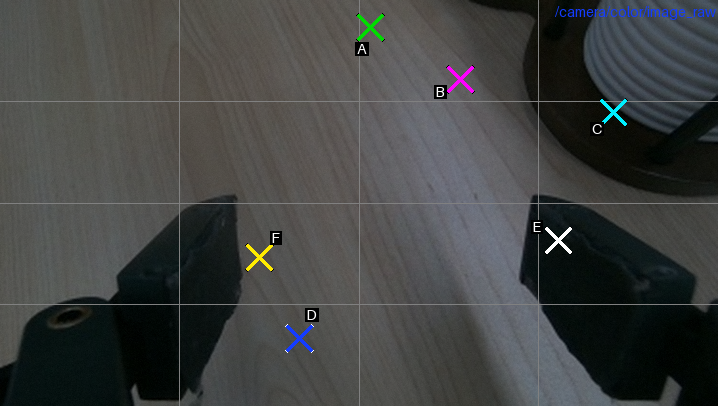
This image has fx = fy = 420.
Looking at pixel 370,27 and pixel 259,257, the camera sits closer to pixel 259,257.
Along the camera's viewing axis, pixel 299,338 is 14.8 cm out.
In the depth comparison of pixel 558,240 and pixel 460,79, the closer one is pixel 558,240.
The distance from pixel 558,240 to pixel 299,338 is 9.7 cm.
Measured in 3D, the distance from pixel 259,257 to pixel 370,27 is 12.1 cm.
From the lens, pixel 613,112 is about 15.5 cm away.
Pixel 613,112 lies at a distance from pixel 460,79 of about 6.0 cm.
